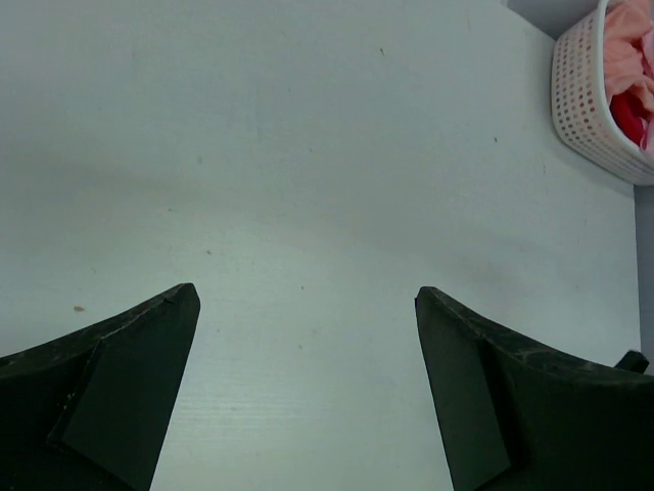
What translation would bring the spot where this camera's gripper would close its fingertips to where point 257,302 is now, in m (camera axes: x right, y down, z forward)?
(-0.051, 0.031, 0.214)

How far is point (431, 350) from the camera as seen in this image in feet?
0.43

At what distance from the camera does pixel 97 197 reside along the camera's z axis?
30.9cm

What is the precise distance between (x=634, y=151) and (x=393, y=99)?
15.45 inches

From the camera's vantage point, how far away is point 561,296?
590mm

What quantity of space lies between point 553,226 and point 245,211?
0.48 m

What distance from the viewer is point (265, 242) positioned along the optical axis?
0.37m

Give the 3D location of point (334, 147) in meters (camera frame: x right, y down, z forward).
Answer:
(0.016, -0.106, 0.419)

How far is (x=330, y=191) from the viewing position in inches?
16.22

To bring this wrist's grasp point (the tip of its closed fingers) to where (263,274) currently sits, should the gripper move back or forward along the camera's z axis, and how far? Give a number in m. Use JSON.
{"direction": "forward", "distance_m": 0.219}

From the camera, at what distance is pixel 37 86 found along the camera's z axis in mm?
296

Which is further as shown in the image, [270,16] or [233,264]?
[270,16]

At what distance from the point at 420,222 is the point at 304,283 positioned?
0.549 feet

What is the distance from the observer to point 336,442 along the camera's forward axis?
1.276ft

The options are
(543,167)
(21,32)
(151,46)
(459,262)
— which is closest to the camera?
(21,32)

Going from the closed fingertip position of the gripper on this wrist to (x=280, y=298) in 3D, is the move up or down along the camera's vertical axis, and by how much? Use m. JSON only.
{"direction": "down", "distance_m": 0.029}

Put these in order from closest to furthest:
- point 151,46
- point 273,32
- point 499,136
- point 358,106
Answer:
point 151,46, point 273,32, point 358,106, point 499,136

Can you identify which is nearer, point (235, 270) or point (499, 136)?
point (235, 270)

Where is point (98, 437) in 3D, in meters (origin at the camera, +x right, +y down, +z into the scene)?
(-0.048, 0.041, 0.086)

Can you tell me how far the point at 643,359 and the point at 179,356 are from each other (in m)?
0.44

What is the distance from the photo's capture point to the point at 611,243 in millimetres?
672

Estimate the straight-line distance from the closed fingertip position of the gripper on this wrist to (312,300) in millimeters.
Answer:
244

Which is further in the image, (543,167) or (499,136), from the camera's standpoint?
(543,167)

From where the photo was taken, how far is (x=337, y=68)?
431 millimetres

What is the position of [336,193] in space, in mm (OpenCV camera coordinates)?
(18, -57, 415)

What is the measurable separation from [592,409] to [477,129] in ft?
1.77

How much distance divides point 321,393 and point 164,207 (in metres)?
0.22
